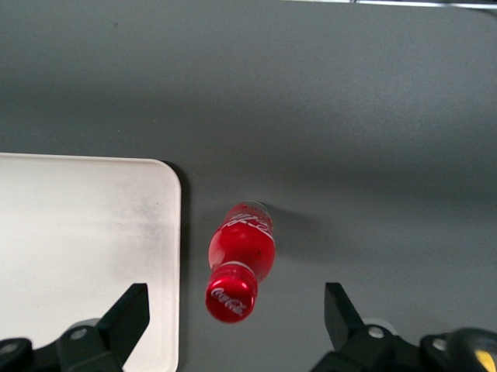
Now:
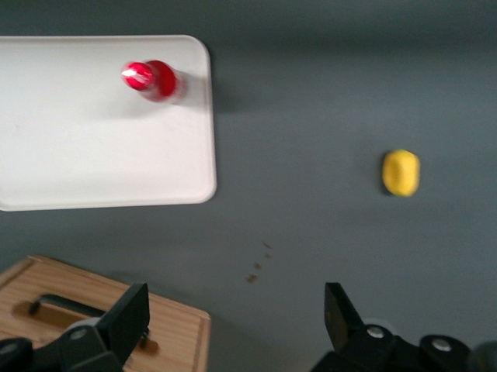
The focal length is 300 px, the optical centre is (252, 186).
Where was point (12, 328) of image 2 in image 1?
out of view
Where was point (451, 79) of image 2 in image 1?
out of view
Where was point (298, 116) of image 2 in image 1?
[307, 274]
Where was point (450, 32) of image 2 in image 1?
out of view
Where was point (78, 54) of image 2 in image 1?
[12, 173]
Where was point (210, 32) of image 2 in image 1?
[188, 154]
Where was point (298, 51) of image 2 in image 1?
[311, 186]
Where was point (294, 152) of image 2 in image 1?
[299, 323]
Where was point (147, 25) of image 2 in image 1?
[105, 141]
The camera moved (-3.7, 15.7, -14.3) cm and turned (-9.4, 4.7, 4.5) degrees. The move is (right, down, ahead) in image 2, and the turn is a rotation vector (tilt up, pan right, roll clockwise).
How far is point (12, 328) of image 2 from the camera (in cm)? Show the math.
Same point in image 1: out of view, so can't triangulate
Estimated depth ≈ 38.6 cm
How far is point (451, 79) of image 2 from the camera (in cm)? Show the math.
Same point in image 1: out of view, so can't triangulate
Estimated depth ≈ 50.6 cm
